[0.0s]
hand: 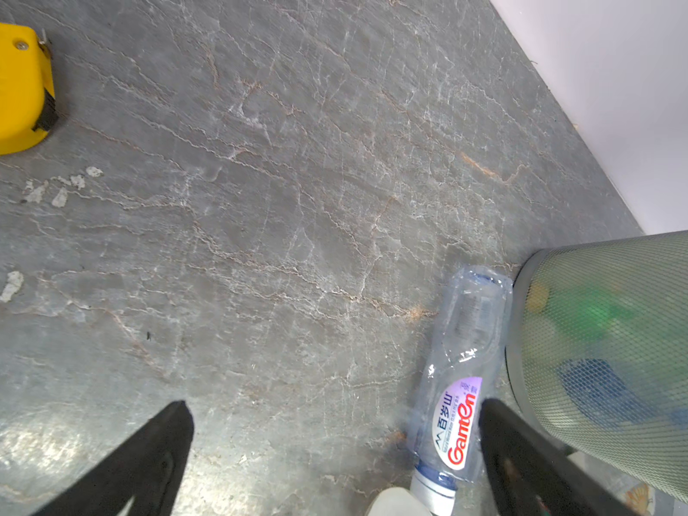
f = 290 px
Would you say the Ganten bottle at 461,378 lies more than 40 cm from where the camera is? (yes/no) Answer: no
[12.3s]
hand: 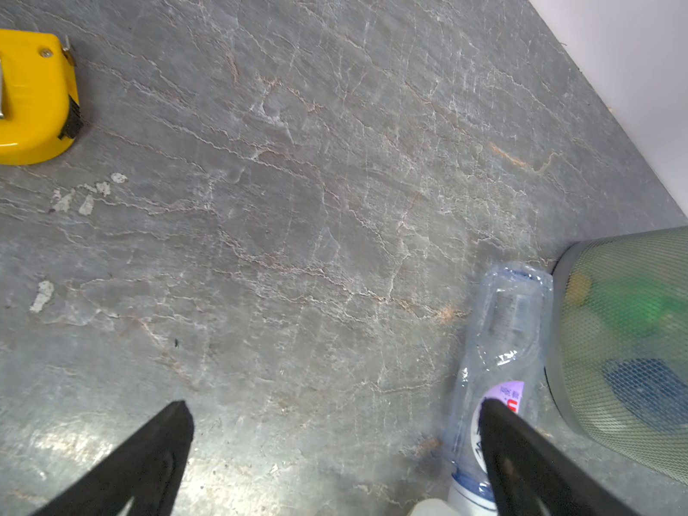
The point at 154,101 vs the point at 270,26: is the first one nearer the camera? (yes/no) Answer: yes
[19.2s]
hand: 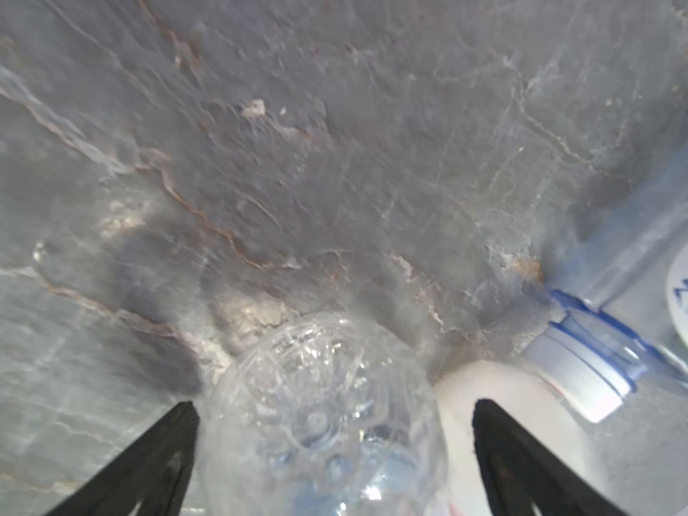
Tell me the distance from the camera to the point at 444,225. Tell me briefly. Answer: 11.0 cm.
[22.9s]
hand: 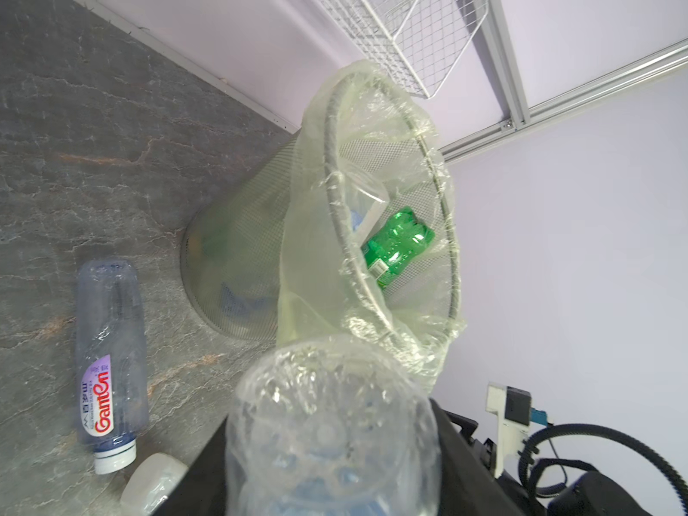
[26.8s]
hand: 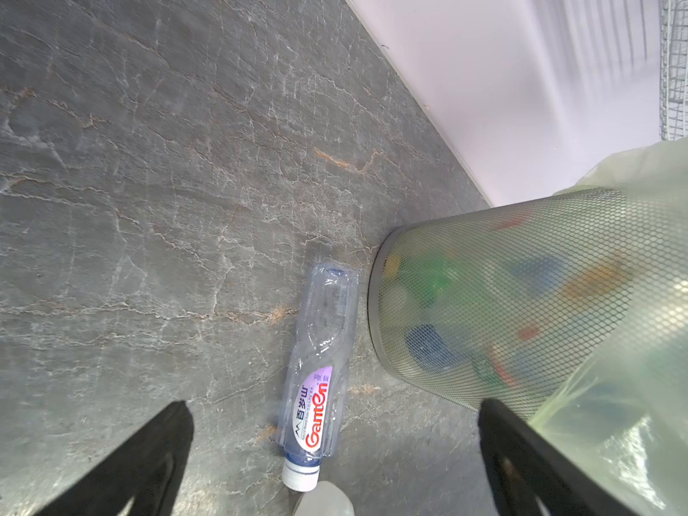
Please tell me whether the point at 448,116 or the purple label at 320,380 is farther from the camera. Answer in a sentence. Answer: I'd go with the point at 448,116.
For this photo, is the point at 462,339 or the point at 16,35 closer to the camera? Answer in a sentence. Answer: It's the point at 16,35.
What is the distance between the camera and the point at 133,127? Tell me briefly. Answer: About 19.7 cm from the camera.
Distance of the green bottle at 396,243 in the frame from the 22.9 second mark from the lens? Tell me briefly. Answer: Maybe 38.2 cm.
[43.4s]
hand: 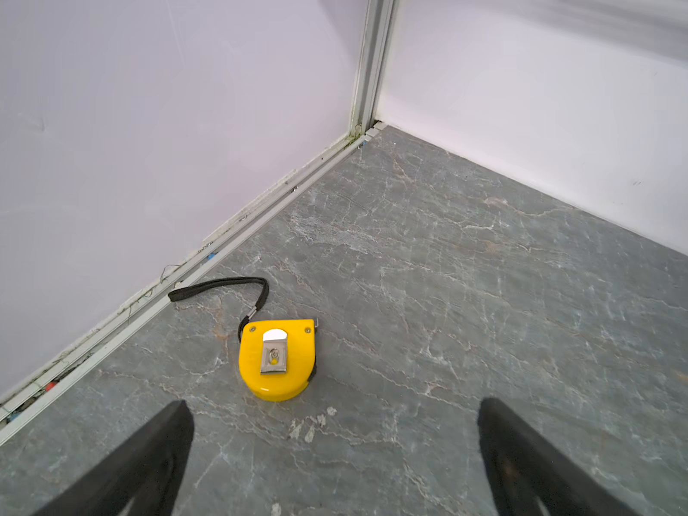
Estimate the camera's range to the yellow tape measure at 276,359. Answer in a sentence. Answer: The yellow tape measure at 276,359 sits about 21.1 cm away.
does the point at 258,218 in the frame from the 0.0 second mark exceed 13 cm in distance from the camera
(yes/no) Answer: yes
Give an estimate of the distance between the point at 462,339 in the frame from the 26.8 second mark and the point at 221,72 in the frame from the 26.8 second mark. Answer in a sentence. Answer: That's roughly 31.6 cm.
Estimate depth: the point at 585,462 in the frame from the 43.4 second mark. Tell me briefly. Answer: 22.5 cm.
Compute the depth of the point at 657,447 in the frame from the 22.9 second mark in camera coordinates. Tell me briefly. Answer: Roughly 54.7 cm.
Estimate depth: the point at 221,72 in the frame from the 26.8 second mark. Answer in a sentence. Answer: Its depth is about 24.3 cm.
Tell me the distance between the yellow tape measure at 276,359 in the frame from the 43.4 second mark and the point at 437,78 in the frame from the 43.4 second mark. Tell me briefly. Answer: About 46.2 cm apart.
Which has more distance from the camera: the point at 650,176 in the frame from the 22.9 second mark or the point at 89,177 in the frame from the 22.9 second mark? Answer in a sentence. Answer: The point at 650,176 in the frame from the 22.9 second mark sits farther back.
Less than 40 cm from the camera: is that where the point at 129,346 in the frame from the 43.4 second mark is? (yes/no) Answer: yes
